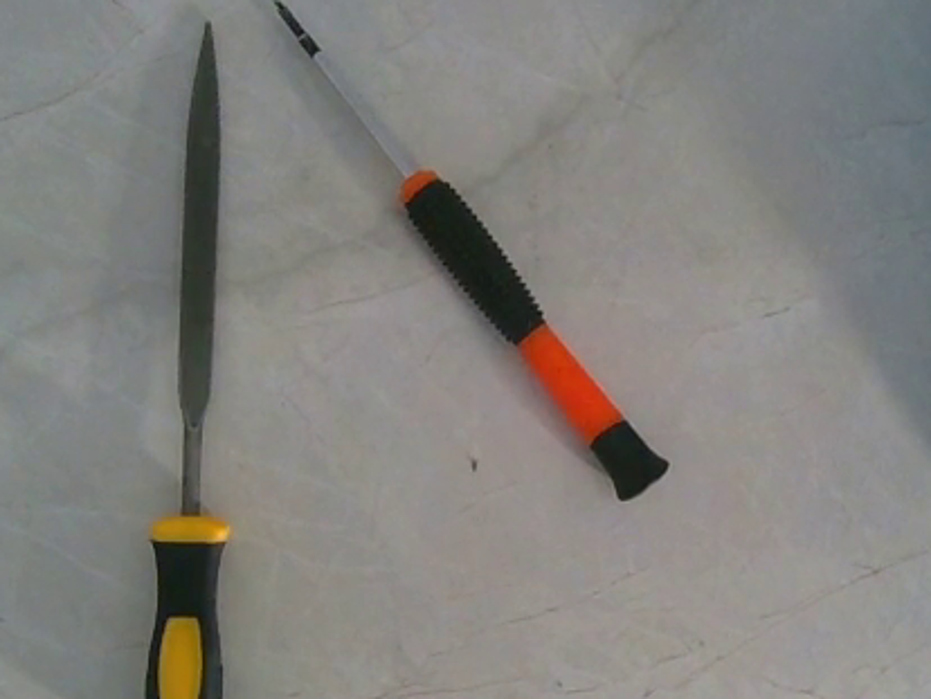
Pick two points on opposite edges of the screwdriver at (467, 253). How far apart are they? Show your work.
Physical span ≈ 14.6 cm
Endpoints: (275, 4), (647, 486)
Apparent span = sqrt((647 - 275)^2 + (486 - 4)^2) = 609 px
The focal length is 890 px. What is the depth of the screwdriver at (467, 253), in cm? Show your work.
Depth = focal length * physical span / apparent span = 890 * 14.6 / 609 = 21.3 cm
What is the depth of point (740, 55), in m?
0.240
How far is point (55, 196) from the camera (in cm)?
19.7
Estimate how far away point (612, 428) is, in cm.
22.2
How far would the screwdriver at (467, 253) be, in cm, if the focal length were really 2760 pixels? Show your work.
Depth = focal length * physical span / apparent span = 2760 * 14.6 / 609 = 66.2 cm
